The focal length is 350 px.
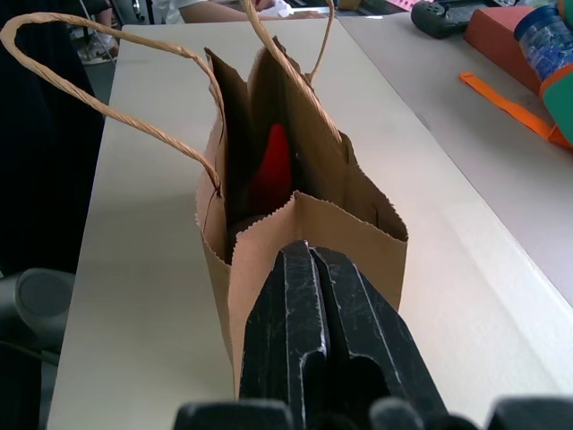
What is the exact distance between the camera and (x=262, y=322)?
0.209ft

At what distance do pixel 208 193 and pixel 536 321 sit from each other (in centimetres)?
26.4

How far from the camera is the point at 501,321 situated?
10.37 inches

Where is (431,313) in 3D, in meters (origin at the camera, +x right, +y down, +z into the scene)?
(0.114, 0.074, 0.268)

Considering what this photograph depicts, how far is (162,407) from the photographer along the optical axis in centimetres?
21.0

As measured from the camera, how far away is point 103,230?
0.294m

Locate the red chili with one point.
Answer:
[270,166]

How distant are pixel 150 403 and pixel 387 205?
0.182 metres

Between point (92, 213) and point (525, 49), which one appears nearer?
point (92, 213)

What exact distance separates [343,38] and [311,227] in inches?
21.82

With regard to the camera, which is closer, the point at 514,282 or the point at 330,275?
the point at 330,275

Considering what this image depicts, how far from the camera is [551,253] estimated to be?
0.305 metres

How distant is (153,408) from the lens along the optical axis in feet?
0.687

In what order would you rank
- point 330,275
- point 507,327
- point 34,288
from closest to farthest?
point 330,275, point 507,327, point 34,288

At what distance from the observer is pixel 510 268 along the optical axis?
29.4 centimetres

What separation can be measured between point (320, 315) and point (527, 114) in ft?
1.702

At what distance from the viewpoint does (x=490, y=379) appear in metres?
0.236

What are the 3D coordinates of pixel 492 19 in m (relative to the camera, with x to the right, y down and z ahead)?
(0.336, -0.316, 0.554)
